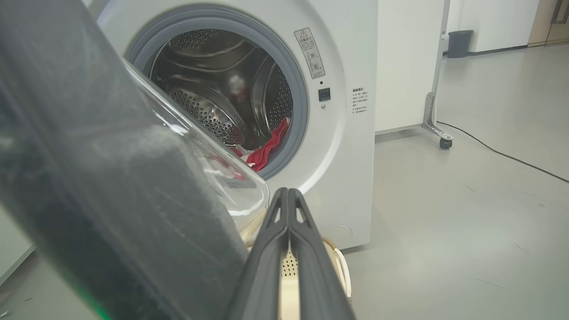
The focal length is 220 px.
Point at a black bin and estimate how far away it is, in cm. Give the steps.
Location: (459, 37)
Edges: (459, 57), (461, 31)
Size in the image = √((461 − 459)² + (57 − 31)²) = 26 px
Physical size ≈ 29.6 cm
Distance from the camera = focal length × physical size / size in the image = 220 × 29.6 / 26 = 250.5 cm
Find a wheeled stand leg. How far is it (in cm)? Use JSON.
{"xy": [445, 143], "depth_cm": 102.8}
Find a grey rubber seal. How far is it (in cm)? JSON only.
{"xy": [188, 18], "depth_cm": 31.5}
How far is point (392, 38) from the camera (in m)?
0.888
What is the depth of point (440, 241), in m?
0.625
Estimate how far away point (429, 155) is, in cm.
100.6
